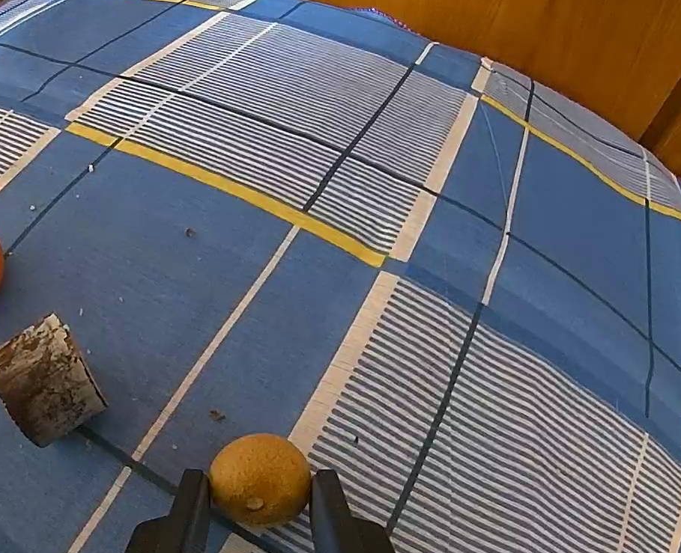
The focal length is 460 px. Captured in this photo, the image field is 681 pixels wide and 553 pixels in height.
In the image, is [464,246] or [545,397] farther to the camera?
[464,246]

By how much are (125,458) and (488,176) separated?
20.3 centimetres

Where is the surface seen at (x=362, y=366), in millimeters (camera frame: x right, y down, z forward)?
(7, 30, 152)

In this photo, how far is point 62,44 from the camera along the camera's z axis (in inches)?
9.31

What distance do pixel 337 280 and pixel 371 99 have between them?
4.92 inches

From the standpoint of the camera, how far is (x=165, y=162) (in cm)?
18.8

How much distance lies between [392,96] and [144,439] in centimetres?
21.5

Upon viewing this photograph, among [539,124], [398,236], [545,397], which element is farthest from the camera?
[539,124]

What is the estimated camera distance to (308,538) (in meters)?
0.116

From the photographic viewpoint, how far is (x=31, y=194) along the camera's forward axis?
16.7 centimetres

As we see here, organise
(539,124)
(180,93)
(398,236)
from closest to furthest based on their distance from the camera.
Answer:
1. (398,236)
2. (180,93)
3. (539,124)

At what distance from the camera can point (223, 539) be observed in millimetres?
111

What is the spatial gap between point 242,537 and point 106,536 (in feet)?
0.132

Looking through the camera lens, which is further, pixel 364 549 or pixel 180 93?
pixel 180 93

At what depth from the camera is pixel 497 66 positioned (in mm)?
301

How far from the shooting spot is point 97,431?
12.0 cm

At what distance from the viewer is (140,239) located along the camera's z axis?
163 millimetres

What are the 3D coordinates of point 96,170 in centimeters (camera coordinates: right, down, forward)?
(-10.4, -5.1, 18.0)

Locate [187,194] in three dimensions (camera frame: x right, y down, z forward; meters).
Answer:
(-0.061, -0.035, 0.180)

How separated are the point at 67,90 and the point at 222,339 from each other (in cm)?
17.9

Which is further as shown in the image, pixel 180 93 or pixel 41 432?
pixel 180 93

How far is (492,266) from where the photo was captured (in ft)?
0.619

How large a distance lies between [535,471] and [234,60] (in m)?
0.252
